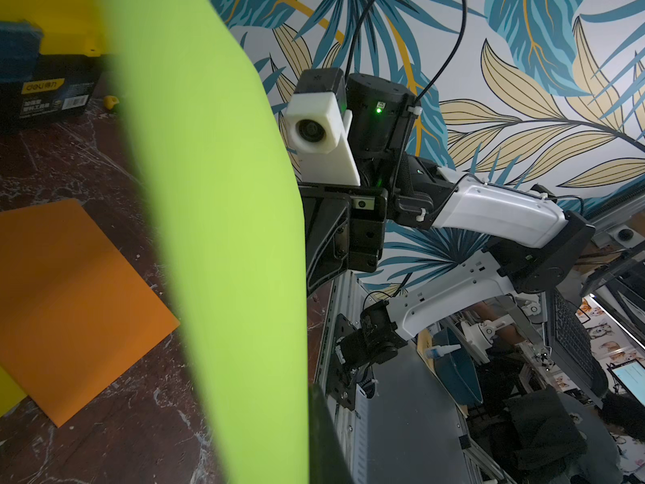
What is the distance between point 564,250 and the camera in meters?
0.375

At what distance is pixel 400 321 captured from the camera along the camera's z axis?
19.51 inches

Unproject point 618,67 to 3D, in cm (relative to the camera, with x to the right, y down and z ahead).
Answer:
(58.1, -32.1, 57.0)

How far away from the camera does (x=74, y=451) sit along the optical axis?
0.745 ft

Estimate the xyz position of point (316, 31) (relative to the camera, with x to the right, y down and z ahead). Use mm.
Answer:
(-16, -449, 616)

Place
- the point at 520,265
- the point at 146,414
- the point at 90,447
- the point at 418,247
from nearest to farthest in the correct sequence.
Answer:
the point at 90,447 → the point at 146,414 → the point at 520,265 → the point at 418,247

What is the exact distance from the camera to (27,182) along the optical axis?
30.9 cm

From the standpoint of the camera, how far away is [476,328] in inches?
53.33

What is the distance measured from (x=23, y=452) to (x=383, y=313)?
1.573 feet

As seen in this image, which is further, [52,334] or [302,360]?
[52,334]

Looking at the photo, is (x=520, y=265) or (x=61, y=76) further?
(x=520, y=265)

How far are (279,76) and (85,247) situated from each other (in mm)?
555

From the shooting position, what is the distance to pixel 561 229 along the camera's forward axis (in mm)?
369

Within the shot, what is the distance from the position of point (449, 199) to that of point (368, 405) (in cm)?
43.7

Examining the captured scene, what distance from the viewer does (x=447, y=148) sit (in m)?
0.678

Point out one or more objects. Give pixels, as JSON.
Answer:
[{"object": "lime green paper sheet", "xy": [222, 251]}]

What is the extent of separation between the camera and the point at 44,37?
0.836 feet

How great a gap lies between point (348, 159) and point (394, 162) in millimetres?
99
